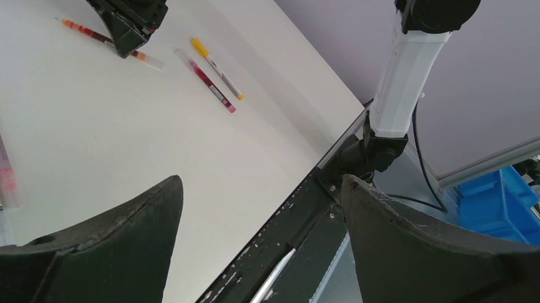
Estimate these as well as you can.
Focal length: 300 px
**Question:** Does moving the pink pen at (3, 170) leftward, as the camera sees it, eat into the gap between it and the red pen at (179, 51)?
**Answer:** no

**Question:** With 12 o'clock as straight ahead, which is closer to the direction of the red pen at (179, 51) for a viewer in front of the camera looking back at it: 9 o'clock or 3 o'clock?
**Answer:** 3 o'clock

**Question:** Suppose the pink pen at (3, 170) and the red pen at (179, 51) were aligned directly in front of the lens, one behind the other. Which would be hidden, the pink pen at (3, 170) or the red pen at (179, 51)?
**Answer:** the red pen

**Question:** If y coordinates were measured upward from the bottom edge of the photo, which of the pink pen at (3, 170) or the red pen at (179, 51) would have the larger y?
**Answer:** the red pen

